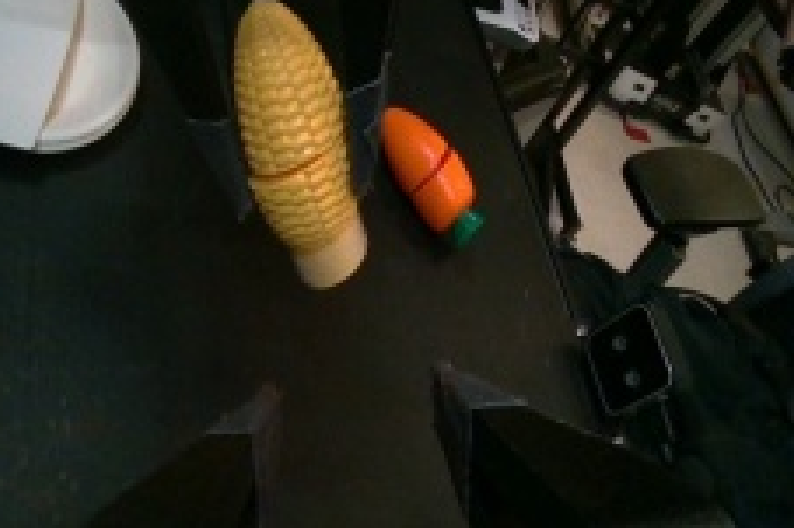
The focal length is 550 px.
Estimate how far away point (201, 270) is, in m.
0.28
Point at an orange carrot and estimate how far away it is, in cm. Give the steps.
Position in the image: (424, 169)
Endpoints: (401, 188), (460, 158)
Size in pixels = √((460 - 401)² + (188 - 158)²) = 66 px
True size ≈ 3.9 cm
Distance = focal length · true size / size in pixels = 550 · 3.9 / 66 = 32.5 cm
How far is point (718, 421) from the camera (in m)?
0.61
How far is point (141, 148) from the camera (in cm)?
28.7
